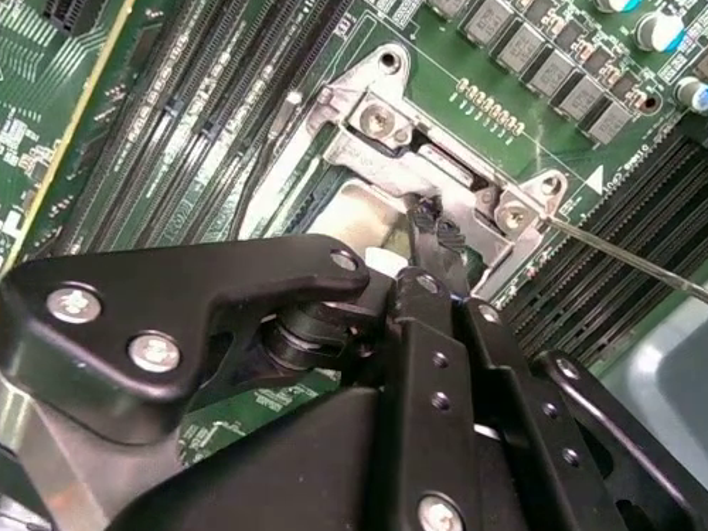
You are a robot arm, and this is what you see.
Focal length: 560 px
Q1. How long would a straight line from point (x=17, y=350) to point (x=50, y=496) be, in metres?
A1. 0.018 m

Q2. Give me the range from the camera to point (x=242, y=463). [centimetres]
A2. 6.7 cm or so.

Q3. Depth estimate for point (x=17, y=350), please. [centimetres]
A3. Somewhere near 6.8 cm.

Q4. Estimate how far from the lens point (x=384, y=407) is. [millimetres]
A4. That's 83 mm.

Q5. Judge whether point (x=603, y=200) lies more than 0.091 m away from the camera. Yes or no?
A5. Yes

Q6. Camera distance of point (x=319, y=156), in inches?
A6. That's 5.8 in.

